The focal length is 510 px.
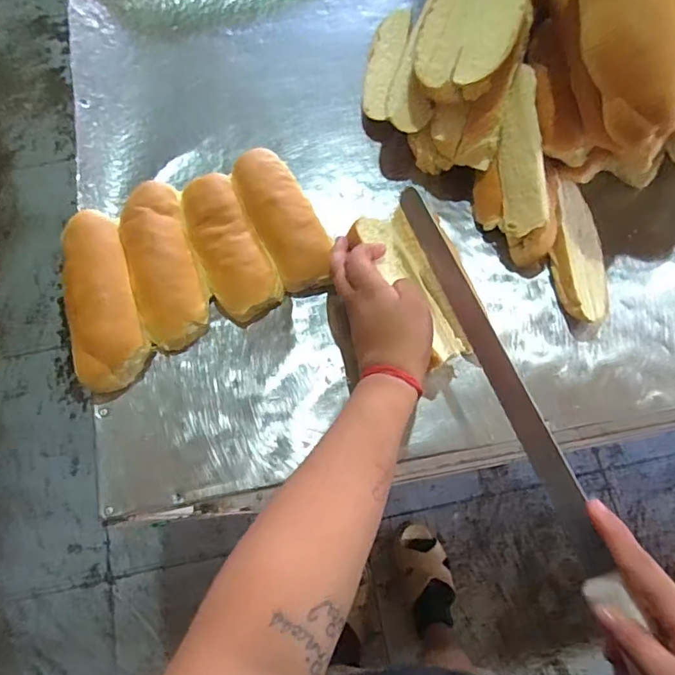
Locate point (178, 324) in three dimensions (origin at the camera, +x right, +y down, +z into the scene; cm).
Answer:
(-13.8, -1.1, 44.3)

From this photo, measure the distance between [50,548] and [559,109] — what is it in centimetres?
133.7

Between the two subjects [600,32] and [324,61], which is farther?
[324,61]

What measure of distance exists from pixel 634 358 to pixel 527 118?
0.23 m

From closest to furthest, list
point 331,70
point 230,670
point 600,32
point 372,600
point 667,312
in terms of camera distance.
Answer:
1. point 230,670
2. point 600,32
3. point 667,312
4. point 331,70
5. point 372,600

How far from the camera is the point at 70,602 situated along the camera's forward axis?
1145mm

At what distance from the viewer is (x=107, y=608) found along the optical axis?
115.1cm

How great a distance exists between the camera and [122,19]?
0.56m

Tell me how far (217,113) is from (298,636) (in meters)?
0.50

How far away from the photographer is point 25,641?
109.8 cm

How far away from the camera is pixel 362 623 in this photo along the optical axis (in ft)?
3.47

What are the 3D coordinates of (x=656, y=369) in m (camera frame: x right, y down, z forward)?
(0.278, 0.028, 0.440)

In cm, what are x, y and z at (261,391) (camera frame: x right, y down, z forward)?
(-6.6, 4.6, 43.8)

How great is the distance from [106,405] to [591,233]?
462mm

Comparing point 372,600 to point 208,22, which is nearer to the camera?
point 208,22

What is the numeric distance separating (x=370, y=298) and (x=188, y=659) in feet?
0.81

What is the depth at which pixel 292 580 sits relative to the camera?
0.26 m

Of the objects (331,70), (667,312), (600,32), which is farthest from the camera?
(331,70)

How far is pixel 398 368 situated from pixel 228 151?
0.32 metres

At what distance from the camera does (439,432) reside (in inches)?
16.65

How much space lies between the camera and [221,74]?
1.837ft

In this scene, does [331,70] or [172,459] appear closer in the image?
[172,459]

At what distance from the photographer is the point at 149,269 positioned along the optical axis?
0.45m
